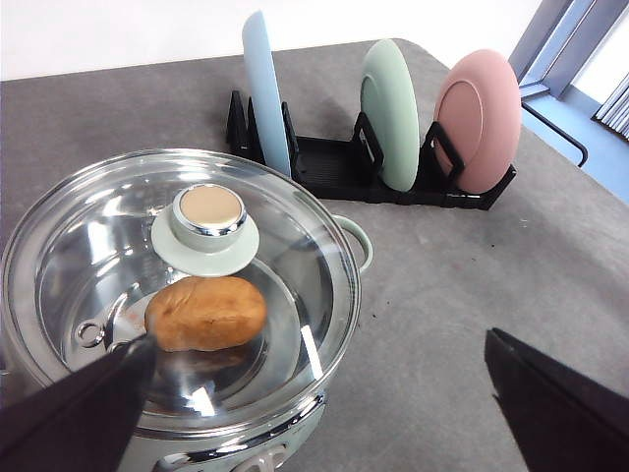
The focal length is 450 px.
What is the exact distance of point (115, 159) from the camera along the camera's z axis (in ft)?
1.182

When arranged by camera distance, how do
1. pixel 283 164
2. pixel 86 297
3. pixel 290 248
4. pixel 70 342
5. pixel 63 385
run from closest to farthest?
pixel 63 385
pixel 70 342
pixel 86 297
pixel 290 248
pixel 283 164

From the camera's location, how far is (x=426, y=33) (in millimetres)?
1186

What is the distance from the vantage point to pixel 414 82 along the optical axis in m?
0.969

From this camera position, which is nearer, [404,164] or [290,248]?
[290,248]

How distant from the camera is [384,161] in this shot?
605 mm

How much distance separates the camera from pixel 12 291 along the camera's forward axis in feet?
0.910

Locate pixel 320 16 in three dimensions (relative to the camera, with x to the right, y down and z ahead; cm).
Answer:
(-1.3, -44.5, 91.1)

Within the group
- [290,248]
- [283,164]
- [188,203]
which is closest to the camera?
[188,203]

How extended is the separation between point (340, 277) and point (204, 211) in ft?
0.422

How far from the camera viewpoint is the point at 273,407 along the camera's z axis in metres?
0.279

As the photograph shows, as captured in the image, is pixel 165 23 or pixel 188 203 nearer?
pixel 188 203

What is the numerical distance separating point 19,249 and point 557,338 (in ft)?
1.905

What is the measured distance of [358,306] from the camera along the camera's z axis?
338 millimetres

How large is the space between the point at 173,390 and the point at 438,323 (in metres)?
0.309

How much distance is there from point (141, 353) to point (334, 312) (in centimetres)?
23.9

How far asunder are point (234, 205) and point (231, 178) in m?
0.123

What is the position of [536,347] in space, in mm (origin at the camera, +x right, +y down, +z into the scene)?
(257, 138, 552)

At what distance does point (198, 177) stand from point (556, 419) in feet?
1.183

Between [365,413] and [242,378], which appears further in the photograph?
[365,413]

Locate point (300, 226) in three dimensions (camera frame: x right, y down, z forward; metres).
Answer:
(-0.024, -0.008, 0.404)

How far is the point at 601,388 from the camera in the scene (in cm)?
9.3

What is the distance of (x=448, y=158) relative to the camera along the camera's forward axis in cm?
66.8
